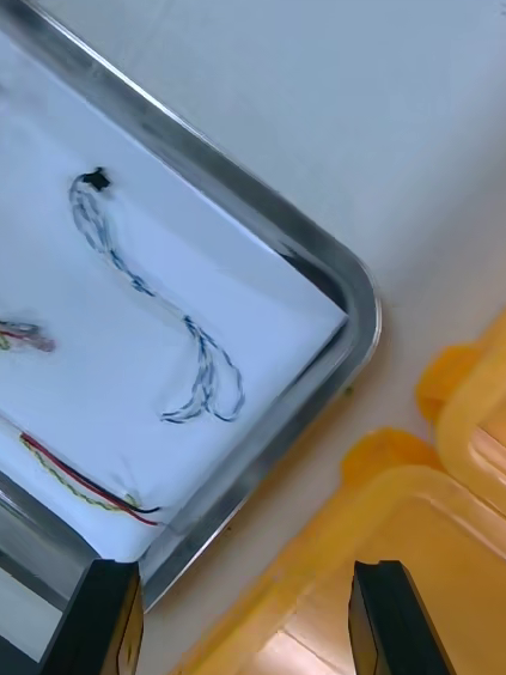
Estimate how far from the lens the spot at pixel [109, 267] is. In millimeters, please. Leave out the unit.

257

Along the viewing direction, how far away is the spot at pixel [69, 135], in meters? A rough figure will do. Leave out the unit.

0.25

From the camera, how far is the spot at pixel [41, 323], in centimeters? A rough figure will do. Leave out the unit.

27

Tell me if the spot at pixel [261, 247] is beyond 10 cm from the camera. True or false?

true

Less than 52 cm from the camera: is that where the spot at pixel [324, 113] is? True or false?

true

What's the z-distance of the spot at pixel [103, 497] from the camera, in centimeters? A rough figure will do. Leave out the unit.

28

